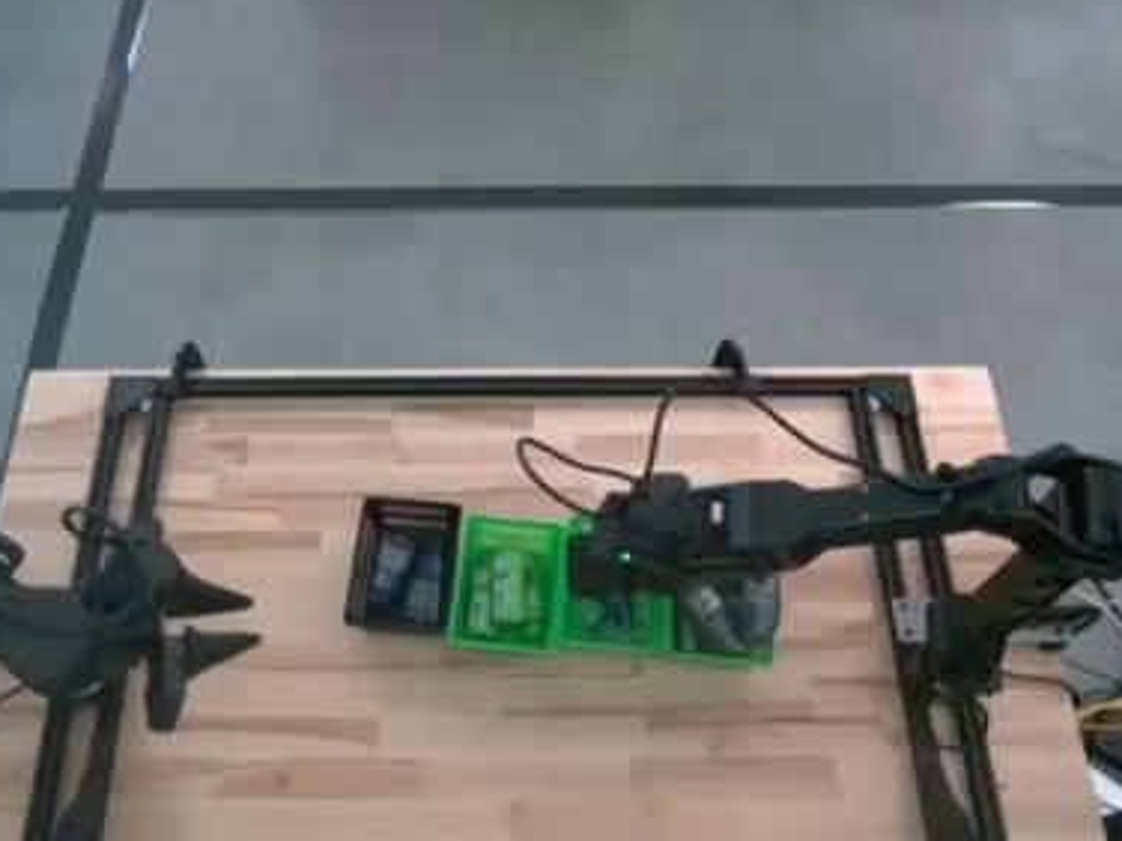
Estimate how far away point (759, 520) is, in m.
0.766
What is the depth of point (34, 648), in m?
0.638
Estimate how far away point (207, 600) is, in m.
0.812
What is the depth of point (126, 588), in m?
0.706
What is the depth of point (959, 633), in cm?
88.6
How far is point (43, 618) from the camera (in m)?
0.642
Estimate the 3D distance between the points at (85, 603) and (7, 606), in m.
0.095
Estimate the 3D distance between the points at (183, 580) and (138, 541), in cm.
7.8
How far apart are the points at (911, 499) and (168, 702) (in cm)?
57.2
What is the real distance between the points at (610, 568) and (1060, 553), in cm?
37.7
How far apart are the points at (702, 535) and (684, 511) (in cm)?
2.9
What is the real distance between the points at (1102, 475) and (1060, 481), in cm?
3.0
